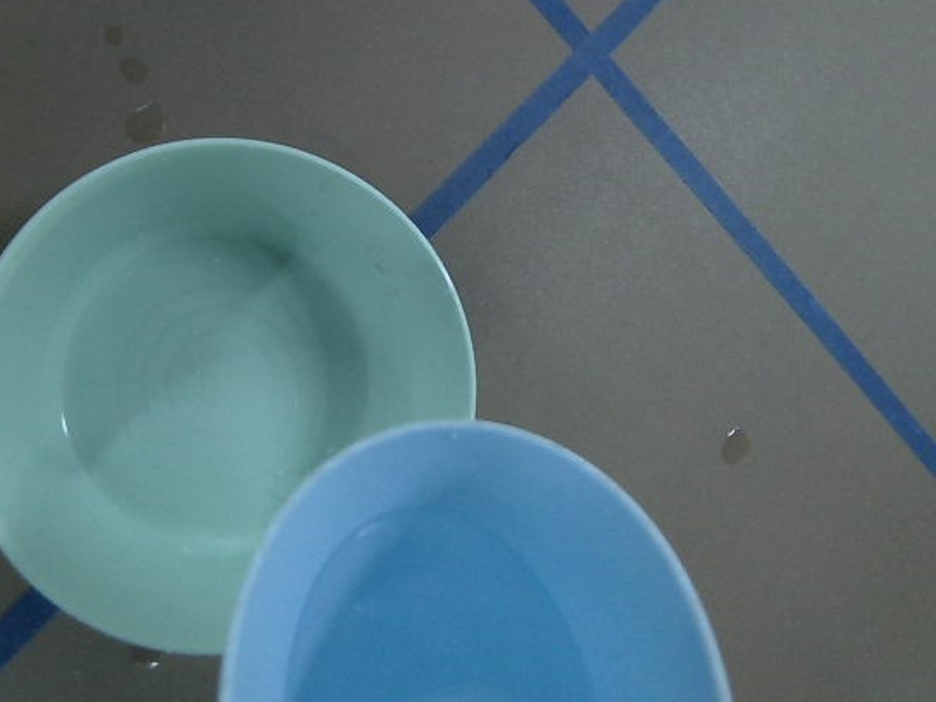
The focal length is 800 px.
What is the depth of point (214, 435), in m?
0.222
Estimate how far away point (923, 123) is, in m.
0.311
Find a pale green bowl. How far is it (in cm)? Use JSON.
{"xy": [221, 311], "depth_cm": 22.5}
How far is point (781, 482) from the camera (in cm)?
28.0
